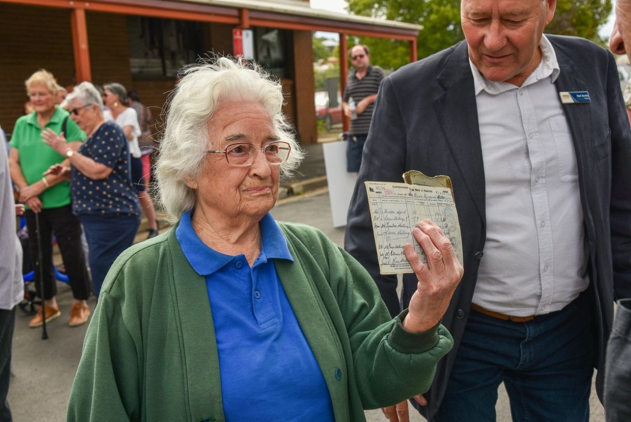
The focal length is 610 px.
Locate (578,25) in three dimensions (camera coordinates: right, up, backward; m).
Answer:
(12.01, 8.48, -28.02)

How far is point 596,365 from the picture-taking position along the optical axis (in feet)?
7.21

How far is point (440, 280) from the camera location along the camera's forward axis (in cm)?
160

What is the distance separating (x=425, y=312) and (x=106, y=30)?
13.7 m

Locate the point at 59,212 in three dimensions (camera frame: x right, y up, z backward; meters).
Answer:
(-2.16, -0.02, -5.17)

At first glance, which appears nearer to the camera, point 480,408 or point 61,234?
point 480,408

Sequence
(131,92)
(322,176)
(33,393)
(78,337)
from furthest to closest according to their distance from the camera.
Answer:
(322,176), (131,92), (78,337), (33,393)

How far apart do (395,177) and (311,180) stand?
417 inches

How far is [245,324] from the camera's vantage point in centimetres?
178

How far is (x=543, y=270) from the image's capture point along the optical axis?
2.06 meters

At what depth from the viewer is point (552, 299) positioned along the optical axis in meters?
2.09

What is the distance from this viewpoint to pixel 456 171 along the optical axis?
2.06 metres

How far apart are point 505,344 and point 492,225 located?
420 mm

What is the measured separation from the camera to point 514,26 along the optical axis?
6.49 ft

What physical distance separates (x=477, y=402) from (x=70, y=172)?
390cm

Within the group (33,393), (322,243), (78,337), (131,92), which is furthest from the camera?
(131,92)

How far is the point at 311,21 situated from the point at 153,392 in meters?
11.9

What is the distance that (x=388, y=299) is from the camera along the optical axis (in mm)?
2301

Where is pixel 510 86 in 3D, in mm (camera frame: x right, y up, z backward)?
(670, 430, -2107)

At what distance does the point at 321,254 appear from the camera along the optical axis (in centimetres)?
204

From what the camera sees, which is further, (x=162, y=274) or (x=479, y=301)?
(x=479, y=301)

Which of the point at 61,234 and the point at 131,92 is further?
the point at 131,92

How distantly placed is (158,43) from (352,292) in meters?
14.8
